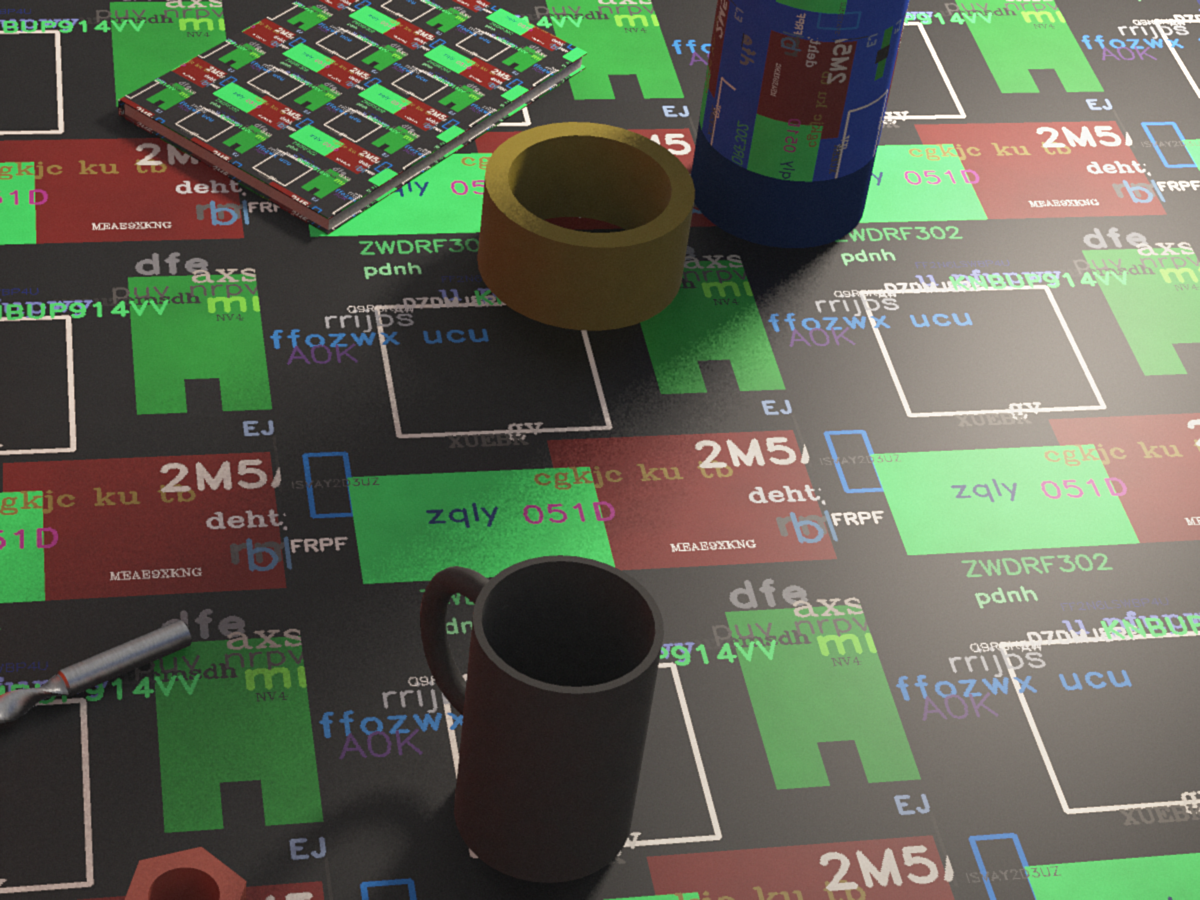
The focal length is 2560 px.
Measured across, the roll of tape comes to 4 in.
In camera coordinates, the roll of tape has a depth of 45 in.
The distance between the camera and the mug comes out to 35 in.
